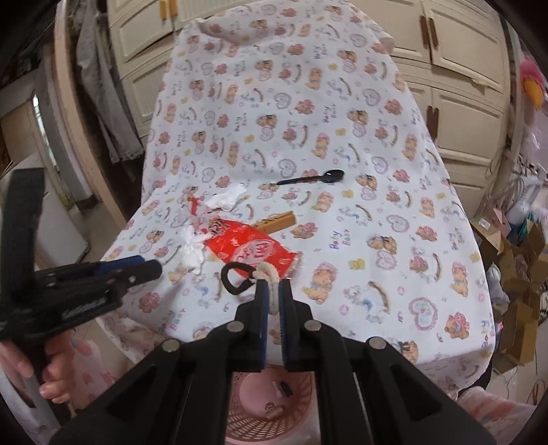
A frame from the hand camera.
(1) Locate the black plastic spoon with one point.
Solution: 313,178
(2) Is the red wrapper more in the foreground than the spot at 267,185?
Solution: yes
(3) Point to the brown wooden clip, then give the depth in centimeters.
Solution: 277,220, 26.4 centimetres
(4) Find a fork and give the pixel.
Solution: no fork visible
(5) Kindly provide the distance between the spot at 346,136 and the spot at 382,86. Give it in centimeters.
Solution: 12.8
